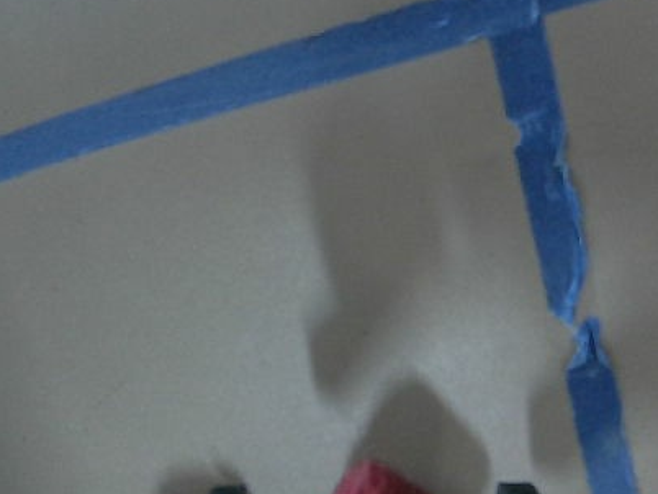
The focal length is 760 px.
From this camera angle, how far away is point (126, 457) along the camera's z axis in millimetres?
197

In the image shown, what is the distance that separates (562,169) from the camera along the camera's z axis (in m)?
0.14

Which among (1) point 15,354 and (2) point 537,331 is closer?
(2) point 537,331

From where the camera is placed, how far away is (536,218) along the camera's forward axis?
150mm

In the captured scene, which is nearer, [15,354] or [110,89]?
[110,89]

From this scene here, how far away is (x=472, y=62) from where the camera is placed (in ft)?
0.47

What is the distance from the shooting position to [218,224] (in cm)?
16.9

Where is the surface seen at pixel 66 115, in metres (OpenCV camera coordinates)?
(-0.060, -0.030, 0.172)

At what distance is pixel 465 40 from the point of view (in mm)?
143

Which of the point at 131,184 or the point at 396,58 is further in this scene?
the point at 131,184

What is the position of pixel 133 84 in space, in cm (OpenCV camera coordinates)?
(-4.3, -3.5, 16.5)

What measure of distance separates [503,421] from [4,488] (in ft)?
0.47

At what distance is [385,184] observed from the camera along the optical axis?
156 millimetres

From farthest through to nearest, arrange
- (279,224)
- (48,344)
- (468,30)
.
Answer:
(48,344), (279,224), (468,30)

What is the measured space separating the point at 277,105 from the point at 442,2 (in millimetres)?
39

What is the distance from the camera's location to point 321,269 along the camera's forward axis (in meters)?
0.17

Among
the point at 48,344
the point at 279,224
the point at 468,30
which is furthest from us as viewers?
the point at 48,344

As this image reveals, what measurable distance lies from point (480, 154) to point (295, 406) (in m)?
0.07

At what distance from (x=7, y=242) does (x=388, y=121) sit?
10.1cm

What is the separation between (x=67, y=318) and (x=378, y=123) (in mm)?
94

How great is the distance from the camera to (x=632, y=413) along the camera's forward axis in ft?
0.51

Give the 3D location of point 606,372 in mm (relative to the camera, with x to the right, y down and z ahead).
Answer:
(56, 25, 155)
